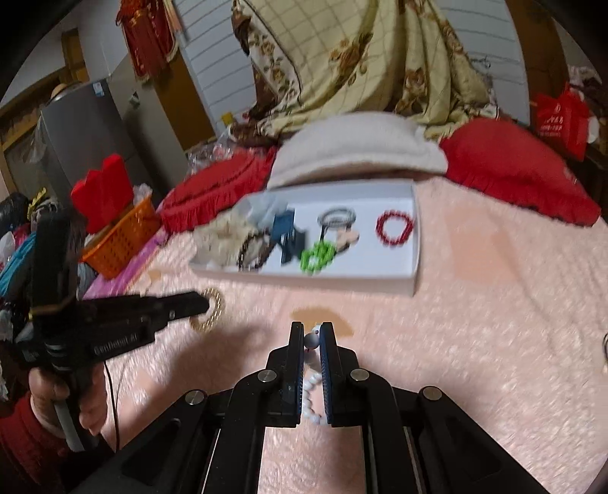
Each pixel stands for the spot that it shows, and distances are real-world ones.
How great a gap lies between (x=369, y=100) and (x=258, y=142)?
48.2 cm

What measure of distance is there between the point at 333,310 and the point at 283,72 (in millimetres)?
1087

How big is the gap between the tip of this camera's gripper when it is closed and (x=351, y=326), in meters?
0.108

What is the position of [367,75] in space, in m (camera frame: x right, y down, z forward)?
(0.228, -0.719, 0.624)

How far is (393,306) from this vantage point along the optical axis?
0.227 meters

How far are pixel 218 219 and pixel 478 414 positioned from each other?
0.447 meters

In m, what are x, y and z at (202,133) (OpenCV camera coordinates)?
(-0.655, -0.863, 1.190)

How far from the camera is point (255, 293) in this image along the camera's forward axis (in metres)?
0.299

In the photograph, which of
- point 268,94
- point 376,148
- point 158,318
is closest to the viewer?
point 158,318

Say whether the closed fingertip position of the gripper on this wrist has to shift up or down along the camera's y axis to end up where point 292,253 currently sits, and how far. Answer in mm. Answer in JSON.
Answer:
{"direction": "up", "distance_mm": 58}

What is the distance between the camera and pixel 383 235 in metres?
0.301

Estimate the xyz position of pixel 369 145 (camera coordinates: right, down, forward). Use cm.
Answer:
(11.9, -23.4, 38.6)

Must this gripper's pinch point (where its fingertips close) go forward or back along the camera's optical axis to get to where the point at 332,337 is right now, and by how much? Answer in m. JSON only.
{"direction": "back", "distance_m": 0.023}

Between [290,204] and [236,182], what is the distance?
14.6cm

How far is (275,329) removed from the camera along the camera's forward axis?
250 millimetres

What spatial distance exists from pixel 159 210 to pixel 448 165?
883mm

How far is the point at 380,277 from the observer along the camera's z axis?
22.2 centimetres

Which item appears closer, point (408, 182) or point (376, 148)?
point (408, 182)

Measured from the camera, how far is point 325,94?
76.5cm

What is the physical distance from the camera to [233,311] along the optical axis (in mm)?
288

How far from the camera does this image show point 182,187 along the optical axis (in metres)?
0.546

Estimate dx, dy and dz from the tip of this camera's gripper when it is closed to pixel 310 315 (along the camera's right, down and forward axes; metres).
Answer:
(0.004, 0.013, 0.121)

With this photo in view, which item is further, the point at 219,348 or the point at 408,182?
the point at 408,182

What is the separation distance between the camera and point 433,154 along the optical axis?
34.1 cm

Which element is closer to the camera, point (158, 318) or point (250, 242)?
point (158, 318)

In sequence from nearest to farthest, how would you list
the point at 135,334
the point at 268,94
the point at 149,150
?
the point at 135,334, the point at 268,94, the point at 149,150
